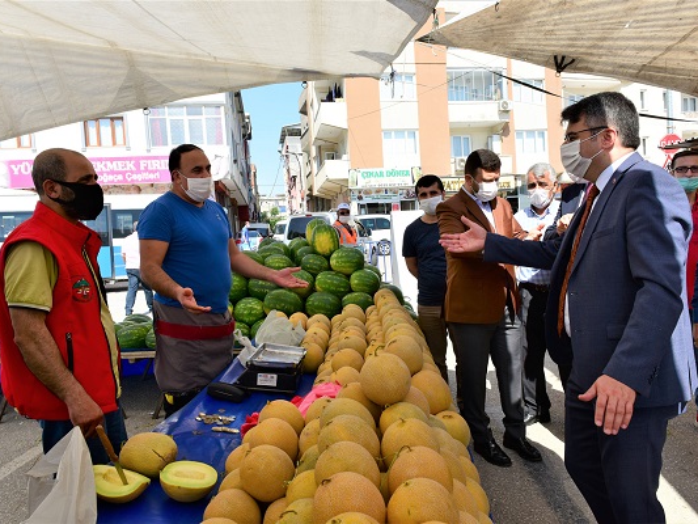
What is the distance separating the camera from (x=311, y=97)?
4159 centimetres

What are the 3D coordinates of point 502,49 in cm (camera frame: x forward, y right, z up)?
(425, 127, 177)

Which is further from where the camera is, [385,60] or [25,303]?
[385,60]

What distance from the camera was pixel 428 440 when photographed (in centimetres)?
170

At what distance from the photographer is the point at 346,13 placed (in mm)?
2787

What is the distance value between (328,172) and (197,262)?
29991 mm

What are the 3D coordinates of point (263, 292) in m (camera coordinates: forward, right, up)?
(5.59, -0.93, -0.34)

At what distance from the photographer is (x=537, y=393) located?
4.93 meters

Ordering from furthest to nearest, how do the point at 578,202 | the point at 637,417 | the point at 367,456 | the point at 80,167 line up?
the point at 578,202 → the point at 80,167 → the point at 637,417 → the point at 367,456

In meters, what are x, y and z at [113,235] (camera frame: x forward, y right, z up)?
(18.81, -8.61, 0.98)

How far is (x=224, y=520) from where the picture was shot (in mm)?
1567

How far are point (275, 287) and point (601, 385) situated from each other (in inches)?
161

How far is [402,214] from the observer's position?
32.3 ft

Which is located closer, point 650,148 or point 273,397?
point 273,397

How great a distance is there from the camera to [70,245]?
2.51m

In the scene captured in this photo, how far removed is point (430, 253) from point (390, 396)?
320cm

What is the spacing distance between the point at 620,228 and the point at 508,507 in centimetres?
226

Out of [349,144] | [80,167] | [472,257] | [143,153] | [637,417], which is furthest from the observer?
[349,144]

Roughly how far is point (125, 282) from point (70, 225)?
60.8 ft

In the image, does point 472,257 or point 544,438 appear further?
point 544,438

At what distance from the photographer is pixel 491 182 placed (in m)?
3.87

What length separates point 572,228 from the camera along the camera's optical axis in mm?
2508

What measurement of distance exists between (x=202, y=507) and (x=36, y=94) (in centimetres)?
312
